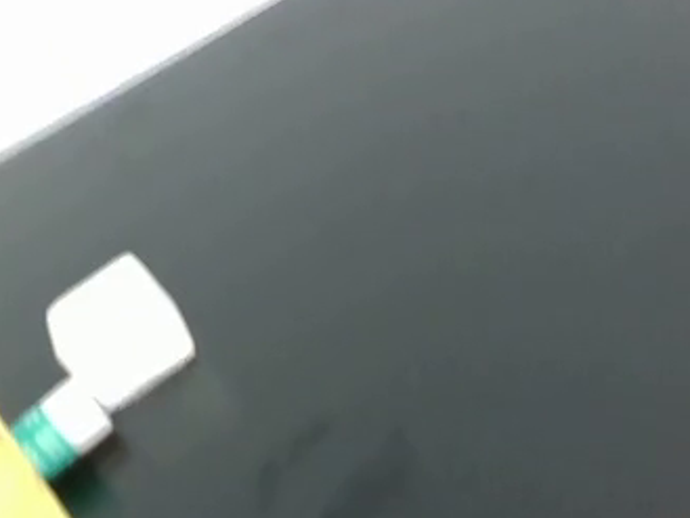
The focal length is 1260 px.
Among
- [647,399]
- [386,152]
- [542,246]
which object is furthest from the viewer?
[386,152]

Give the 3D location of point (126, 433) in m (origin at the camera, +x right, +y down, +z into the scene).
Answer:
(-0.056, 0.045, 0.319)

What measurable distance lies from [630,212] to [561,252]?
0.056 feet

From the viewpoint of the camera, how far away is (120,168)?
1.408ft

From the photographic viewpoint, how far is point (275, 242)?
353mm

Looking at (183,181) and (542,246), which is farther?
(183,181)

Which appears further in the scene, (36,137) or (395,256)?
(36,137)

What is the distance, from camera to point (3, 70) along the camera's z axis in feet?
1.665

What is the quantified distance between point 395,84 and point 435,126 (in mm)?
32

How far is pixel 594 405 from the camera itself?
25.8 cm

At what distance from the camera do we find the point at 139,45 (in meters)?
0.507

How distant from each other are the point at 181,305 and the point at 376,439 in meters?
0.094

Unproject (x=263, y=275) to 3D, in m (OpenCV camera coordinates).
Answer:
(-0.022, 0.004, 0.343)

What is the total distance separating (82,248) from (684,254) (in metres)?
0.197

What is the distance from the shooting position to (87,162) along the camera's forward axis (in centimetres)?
44.6

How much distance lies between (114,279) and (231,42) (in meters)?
0.154

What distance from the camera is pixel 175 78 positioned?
0.462 metres

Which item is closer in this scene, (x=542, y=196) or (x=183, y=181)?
(x=542, y=196)

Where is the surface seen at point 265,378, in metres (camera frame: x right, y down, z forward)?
(-0.019, 0.029, 0.310)

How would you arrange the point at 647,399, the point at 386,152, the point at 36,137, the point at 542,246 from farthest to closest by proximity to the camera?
the point at 36,137 → the point at 386,152 → the point at 542,246 → the point at 647,399

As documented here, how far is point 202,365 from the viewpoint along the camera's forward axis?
1.069ft

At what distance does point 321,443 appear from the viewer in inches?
11.20

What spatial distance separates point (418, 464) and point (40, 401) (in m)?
0.129
